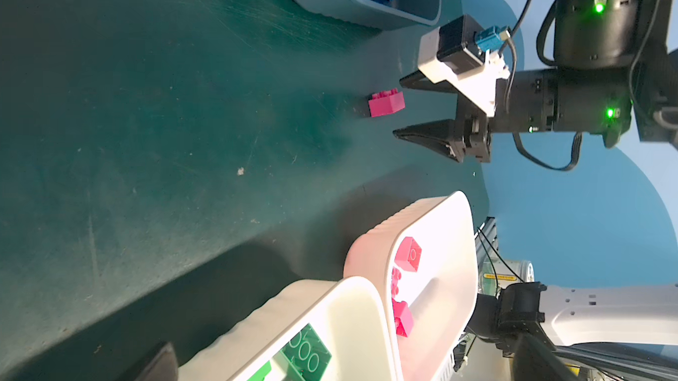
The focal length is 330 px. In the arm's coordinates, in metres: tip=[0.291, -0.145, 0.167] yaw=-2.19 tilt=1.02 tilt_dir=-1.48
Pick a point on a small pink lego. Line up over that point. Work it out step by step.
Small pink lego: pixel (386, 102)
Going straight down, the gripper lands at: (128, 269)
Error right in the image ≈ 0.247 m
Error up in the image ≈ 0.136 m
Image right, in the arm's axes = (cos(yaw), sin(yaw)) = (cos(-2.19), sin(-2.19)) = (-0.580, -0.814)
Image up, in the arm's axes = (-sin(yaw), cos(yaw)) = (0.814, -0.580)
Move = error right · image right + error up · image up = 0.247 · (-0.580, -0.814) + 0.136 · (0.814, -0.580) = (-0.033, -0.280) m
Target = tip + move = (0.291, -0.145) + (-0.033, -0.280) = (0.258, -0.425) m
Length of the move = √((-0.033)² + (-0.280)²) = 0.282 m
Lined up already (within 0.02 m)? 0.282 ≥ 0.02, so no
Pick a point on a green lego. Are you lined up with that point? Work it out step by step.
Green lego: pixel (306, 354)
Going straight down, the gripper lands at: (128, 269)
Error right in the image ≈ 0.126 m
Error up in the image ≈ -0.080 m
Image right, in the arm's axes = (cos(yaw), sin(yaw)) = (cos(-2.19), sin(-2.19)) = (-0.580, -0.814)
Image up, in the arm's axes = (-sin(yaw), cos(yaw)) = (0.814, -0.580)
Move = error right · image right + error up · image up = 0.126 · (-0.580, -0.814) + (-0.080) · (0.814, -0.580) = (-0.138, -0.056) m
Target = tip + move = (0.291, -0.145) + (-0.138, -0.056) = (0.153, -0.201) m
Length of the move = √((-0.138)² + (-0.056)²) = 0.149 m
Lined up (within 0.02 m)? 0.149 ≥ 0.02, so no
